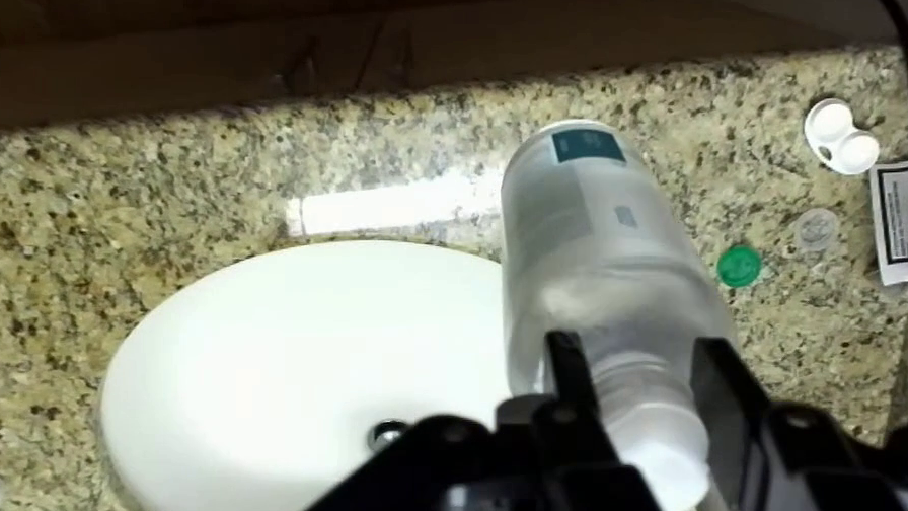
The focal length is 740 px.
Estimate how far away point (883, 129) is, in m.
0.517
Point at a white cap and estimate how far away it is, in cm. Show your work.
Pixel: (658, 434)
Endpoints: (625, 352), (687, 510)
Span in pixels = sqrt((687 - 625)^2 + (510 - 352)^2) = 170 px
Real span ≈ 3.6 cm
Distance = focal length * real span / span in pixels = 740 * 3.6 / 170 = 15.7 cm
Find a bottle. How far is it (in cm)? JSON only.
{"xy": [604, 269], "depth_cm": 18.7}
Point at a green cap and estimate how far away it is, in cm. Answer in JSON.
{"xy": [739, 267], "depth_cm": 55.8}
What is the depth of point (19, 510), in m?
0.612
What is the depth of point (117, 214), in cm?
50.5
